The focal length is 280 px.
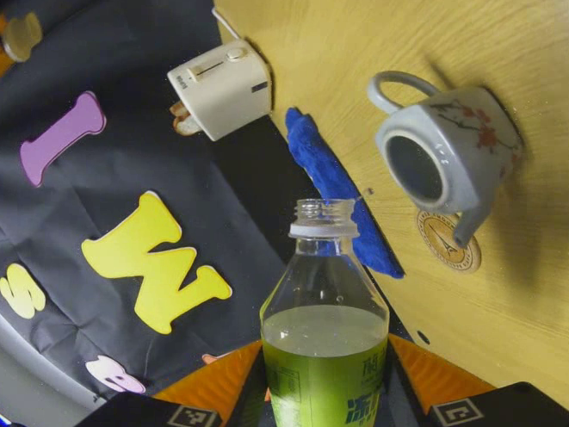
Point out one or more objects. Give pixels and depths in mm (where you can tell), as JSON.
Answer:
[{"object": "white flowered teapot", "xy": [449, 149]}, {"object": "water bottle", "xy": [324, 343]}, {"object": "round coaster", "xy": [449, 244]}, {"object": "blue cloth", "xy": [337, 188]}, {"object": "white toaster", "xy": [221, 89], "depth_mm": 357}]

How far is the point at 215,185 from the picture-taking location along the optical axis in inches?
22.29

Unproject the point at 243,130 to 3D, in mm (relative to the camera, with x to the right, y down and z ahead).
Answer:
(-94, -206, 568)

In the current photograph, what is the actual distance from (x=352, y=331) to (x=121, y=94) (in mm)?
690

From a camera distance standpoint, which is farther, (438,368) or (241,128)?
(241,128)

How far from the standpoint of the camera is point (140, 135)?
53.3 cm

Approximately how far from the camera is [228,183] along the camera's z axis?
56.8 cm

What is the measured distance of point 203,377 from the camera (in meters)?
0.088

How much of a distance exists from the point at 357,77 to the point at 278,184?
1.226 feet

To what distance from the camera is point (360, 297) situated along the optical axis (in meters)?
0.098

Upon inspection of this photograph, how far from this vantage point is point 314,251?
4.08 inches

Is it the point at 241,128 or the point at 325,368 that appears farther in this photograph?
the point at 241,128

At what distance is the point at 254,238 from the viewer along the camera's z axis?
1.902ft

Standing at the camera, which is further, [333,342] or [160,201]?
[160,201]

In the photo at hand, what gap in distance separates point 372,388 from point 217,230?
518 mm

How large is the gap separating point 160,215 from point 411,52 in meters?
0.567

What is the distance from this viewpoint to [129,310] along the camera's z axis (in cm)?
57.5

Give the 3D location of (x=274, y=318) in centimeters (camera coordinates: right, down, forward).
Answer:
(-0.5, 4.8, 10.2)
